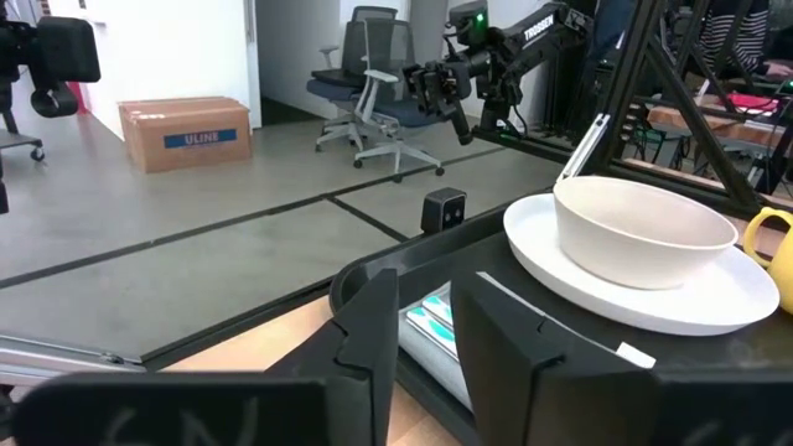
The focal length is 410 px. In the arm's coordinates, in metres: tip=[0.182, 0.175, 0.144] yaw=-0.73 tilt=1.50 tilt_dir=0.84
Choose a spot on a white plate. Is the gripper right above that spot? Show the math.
White plate: at (727, 297)
Going straight down, the gripper lands: below the picture
Gap right in the picture ≈ 0.301 m
Gap up in the picture ≈ 0.217 m
Picture right, in the arm's axes = (cos(yaw), sin(yaw)) = (cos(-0.73), sin(-0.73)) = (0.745, -0.667)
Picture up, in the arm's axes = (-sin(yaw), cos(yaw)) = (0.667, 0.745)
Move = gap right * picture right + gap up * picture up = 0.301 * (0.745, -0.667) + 0.217 * (0.667, 0.745) = (0.369, -0.039) m
New position = tip + move = (0.182, 0.175) + (0.369, -0.039) = (0.551, 0.136) m
Length of the move = sqrt(0.369^2 + (-0.039)^2) = 0.371 m
Lined up (within 0.02 m)? 0.371 >= 0.02, so no
